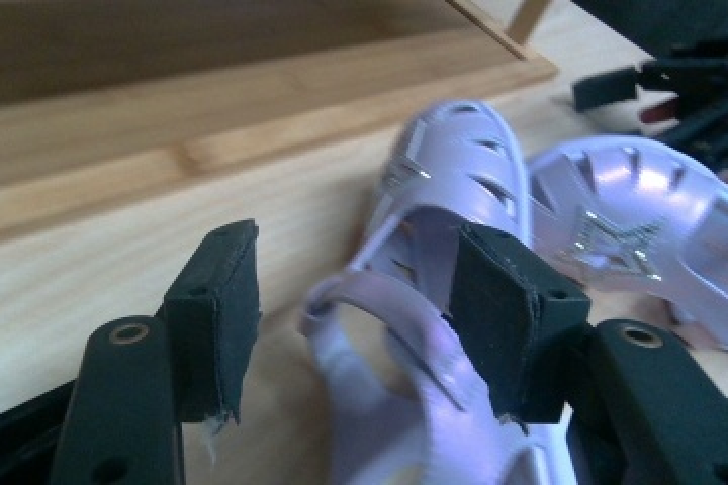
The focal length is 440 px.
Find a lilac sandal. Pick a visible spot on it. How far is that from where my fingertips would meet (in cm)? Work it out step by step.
Where the fingertips would meet: at (352, 271), depth: about 11.4 cm
Lilac sandal: at (638, 217), depth: about 18.4 cm
Ahead = object depth - fingertip depth = 18.4 - 11.4 = 7.0 cm
Right of the fingertips: about 12.7 cm
Down from the fingertips: about -1.8 cm
Distance = sqrt(ahead^2 + right^2 + down^2) = sqrt(7.0^2 + 12.7^2 + (-1.8)^2) = 14.6 cm
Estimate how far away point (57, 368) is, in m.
0.156
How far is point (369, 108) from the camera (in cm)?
26.8
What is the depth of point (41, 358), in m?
0.157
